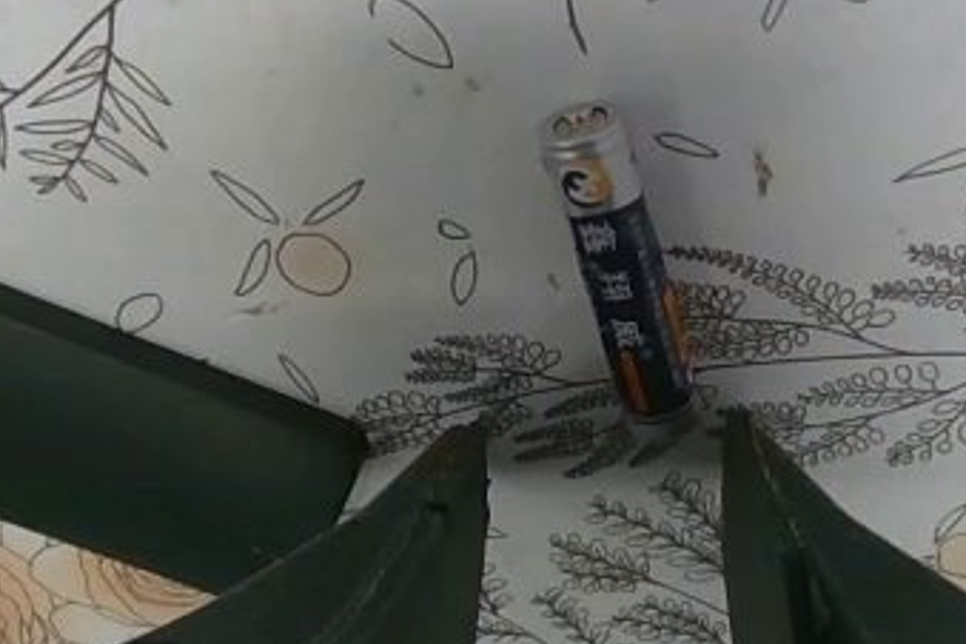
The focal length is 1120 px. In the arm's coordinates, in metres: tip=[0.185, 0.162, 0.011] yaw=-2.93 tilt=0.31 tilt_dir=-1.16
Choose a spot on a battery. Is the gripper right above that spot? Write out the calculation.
Battery: at (588, 152)
Spot straight below the gripper: (607, 440)
Gap right in the picture: about -0.001 m
Gap up in the picture: about 0.046 m
Picture right, in the arm's axes = (cos(yaw), sin(yaw)) = (cos(-2.93), sin(-2.93)) = (-0.978, -0.210)
Picture up, in the arm's axes = (-sin(yaw), cos(yaw)) = (0.210, -0.978)
Move = gap right * picture right + gap up * picture up = -0.001 * (-0.978, -0.210) + 0.046 * (0.210, -0.978) = (0.011, -0.045) m
Target = tip + move = (0.185, 0.162) + (0.011, -0.045) = (0.196, 0.117) m
Length of the move = sqrt(0.011^2 + (-0.045)^2) = 0.046 m
Lined up (within 0.02 m)? 0.046 >= 0.02, so no
